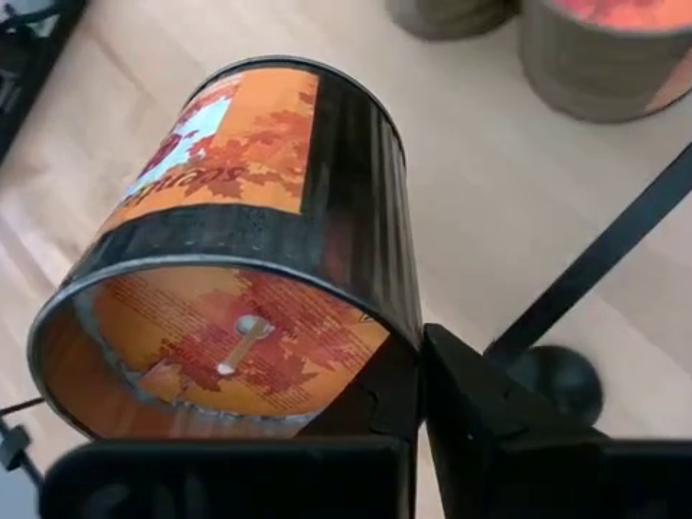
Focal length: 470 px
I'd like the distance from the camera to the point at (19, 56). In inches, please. approximately 19.7 in
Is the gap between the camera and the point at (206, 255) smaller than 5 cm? no
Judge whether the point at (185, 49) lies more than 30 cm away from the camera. yes
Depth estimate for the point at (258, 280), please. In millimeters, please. approximately 120 mm
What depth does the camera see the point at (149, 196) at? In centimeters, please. approximately 9.8 cm
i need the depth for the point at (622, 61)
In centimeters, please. approximately 12.3 cm
